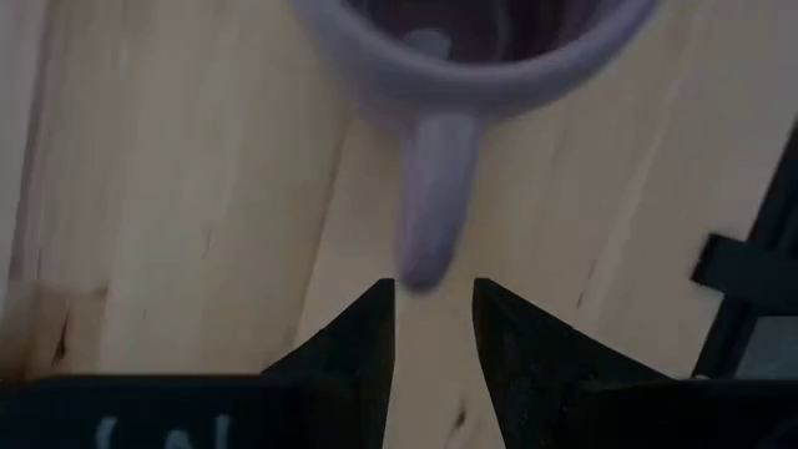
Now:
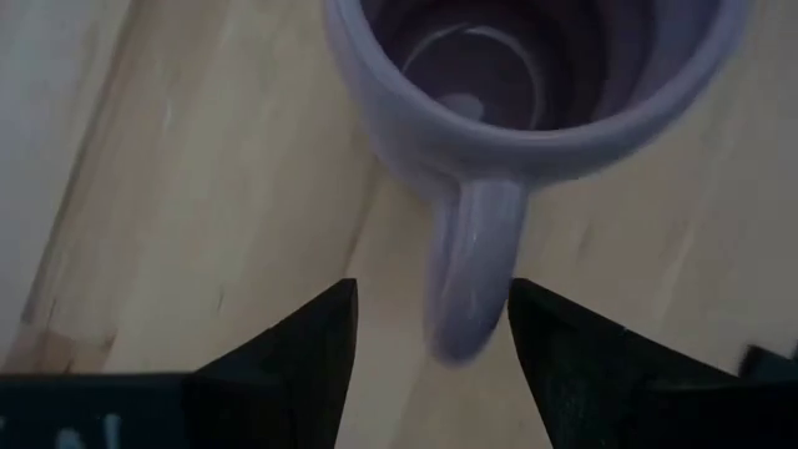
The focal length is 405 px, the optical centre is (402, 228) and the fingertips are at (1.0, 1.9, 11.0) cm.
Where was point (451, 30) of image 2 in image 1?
out of view
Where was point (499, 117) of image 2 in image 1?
[464, 48]
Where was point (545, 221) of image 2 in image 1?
[519, 137]
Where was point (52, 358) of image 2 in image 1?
[49, 311]
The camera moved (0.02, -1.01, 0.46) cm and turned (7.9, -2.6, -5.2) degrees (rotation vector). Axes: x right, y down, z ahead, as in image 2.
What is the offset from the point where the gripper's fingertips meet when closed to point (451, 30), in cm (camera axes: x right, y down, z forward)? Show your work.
Match in image 1: out of view, so can't triangulate
Depth by eye ≈ 16.3 cm
Right of the camera = (x - centre x) * depth / focal length = (451 - 402) * 16.3 / 405 = 2.0 cm
Down from the camera = (y - centre y) * depth / focal length = (30 - 228) * 16.3 / 405 = -8.0 cm
From the fingertips = (right, down, depth) - fingertips = (2.0, -8.0, 16.3) - (1.0, 1.9, 11.0) = (1.0, -9.9, 5.3) cm
If I closed now, would that point be between the fingertips? no
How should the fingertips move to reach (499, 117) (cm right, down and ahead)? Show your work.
Match in image 1: (464, 48)
Lens distortion: small
Without the rotation = (464, 48) rotated by (-7.9, 2.6, 5.2) degrees = (492, 117)
Shift in x = 492 - 499 = -7 px, too small to triangulate
Depth by eye ≈ 16.7 cm
Right of the camera = (x - centre x) * depth / focal length = (499 - 402) * 16.7 / 405 = 4.0 cm
Down from the camera = (y - centre y) * depth / focal length = (117 - 228) * 16.7 / 405 = -4.6 cm
From the fingertips = (right, down, depth) - fingertips = (4.0, -4.6, 16.7) - (1.0, 1.9, 11.0) = (3.0, -6.5, 5.7) cm
If I closed now, would that point be between the fingertips? no
